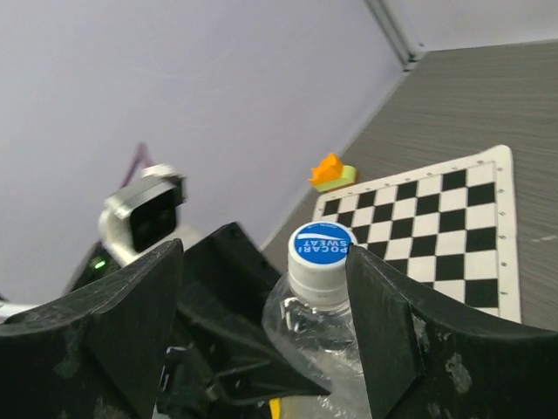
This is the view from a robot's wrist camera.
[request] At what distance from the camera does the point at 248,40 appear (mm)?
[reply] Its depth is about 719 mm.
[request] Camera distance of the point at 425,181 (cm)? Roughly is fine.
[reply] Depth: 60 cm.
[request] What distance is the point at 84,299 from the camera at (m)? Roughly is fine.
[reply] 0.09 m.
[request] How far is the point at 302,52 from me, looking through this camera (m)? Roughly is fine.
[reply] That's 0.78 m.
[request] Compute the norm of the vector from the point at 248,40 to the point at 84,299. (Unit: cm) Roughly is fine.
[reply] Estimated: 72 cm.
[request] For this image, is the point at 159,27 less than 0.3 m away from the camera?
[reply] no
